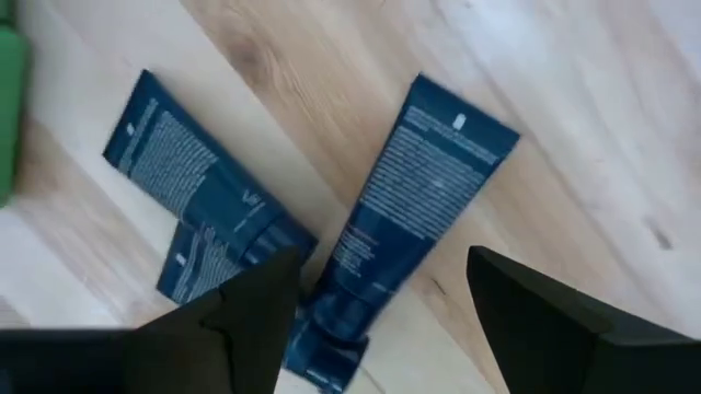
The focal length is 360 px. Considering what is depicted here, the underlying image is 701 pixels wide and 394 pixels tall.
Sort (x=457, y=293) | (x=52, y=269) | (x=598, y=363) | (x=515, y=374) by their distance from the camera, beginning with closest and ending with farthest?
(x=598, y=363) < (x=515, y=374) < (x=457, y=293) < (x=52, y=269)

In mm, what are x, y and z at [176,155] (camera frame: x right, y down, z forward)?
(-68, -17, 139)

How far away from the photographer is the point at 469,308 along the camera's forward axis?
154 millimetres

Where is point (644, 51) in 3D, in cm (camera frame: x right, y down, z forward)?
(10.2, -5.2, 12.3)

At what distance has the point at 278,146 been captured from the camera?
150 millimetres

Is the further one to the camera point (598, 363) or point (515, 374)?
point (515, 374)

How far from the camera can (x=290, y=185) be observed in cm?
15.3

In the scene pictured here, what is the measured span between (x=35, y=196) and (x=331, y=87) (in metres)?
0.16

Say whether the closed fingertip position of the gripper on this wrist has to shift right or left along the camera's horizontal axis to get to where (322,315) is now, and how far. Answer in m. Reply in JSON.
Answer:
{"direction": "left", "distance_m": 0.021}

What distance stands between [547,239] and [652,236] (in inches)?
1.51

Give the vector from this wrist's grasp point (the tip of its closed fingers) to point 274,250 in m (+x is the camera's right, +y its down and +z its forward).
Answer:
(-0.039, 0.000, 0.025)

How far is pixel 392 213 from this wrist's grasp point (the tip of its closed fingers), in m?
0.02

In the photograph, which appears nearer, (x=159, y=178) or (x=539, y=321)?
(x=539, y=321)

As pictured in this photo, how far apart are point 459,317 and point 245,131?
0.12 metres

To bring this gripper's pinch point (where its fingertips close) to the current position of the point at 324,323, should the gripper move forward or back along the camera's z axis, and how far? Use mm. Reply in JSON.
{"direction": "forward", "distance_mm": 27}

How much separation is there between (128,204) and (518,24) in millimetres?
182

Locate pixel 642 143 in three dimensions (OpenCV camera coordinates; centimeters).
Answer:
(10.7, -2.1, 13.0)

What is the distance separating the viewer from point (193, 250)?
15.5cm

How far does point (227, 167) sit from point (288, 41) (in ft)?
0.18

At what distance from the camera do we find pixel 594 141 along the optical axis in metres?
0.13

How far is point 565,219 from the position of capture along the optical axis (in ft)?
0.46

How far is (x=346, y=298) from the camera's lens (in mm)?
133

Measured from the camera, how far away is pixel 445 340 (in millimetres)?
160

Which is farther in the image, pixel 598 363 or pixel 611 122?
pixel 611 122

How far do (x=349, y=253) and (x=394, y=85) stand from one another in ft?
0.22

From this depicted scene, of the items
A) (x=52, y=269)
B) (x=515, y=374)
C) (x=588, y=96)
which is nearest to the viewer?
(x=515, y=374)

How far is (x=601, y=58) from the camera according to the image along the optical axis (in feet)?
0.41
